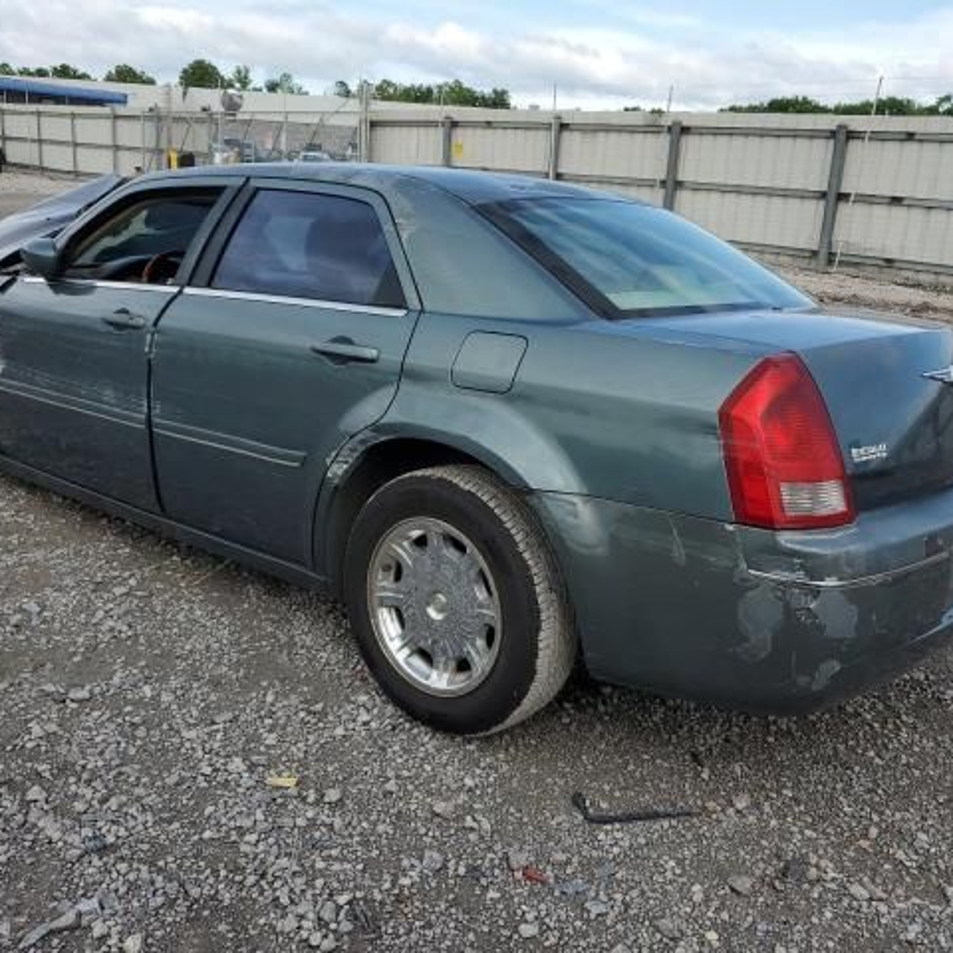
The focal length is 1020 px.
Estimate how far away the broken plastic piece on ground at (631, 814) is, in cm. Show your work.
Edge pixels: (571, 795), (700, 814)
True size ~ 33.6 cm
Size in the image = sqrt((700 - 571)**2 + (814 - 795)**2) = 130 px
Depth = focal length * true size / size in the image = 1020 * 33.6 / 130 = 263.6 cm
